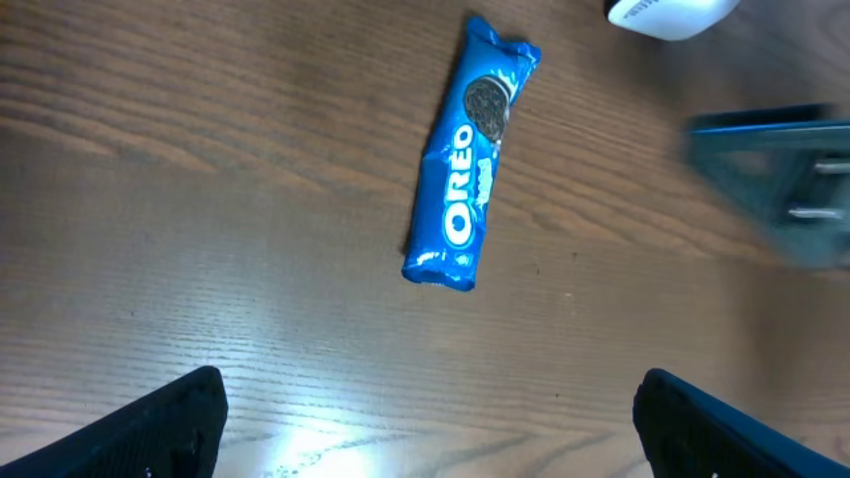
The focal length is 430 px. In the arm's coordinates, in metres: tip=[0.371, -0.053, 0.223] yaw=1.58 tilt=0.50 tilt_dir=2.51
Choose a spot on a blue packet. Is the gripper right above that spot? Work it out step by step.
Blue packet: pixel (497, 65)
Where the gripper would land: (328, 267)
Offset right in the picture: about 0.115 m
Offset up in the picture: about 0.147 m
Picture right, in the arm's axes = (cos(yaw), sin(yaw)) = (cos(1.58), sin(1.58)) = (-0.009, 1.000)
Picture up, in the arm's axes = (-sin(yaw), cos(yaw)) = (-1.000, -0.009)
Move = offset right * picture right + offset up * picture up = 0.115 * (-0.009, 1.000) + 0.147 * (-1.000, -0.009) = (-0.148, 0.114) m
New position = tip + move = (0.371, -0.053) + (-0.148, 0.114) = (0.223, 0.061) m
Length of the move = sqrt((-0.148)^2 + 0.114^2) = 0.187 m
Lined up (within 0.02 m)? 0.187 >= 0.02, so no
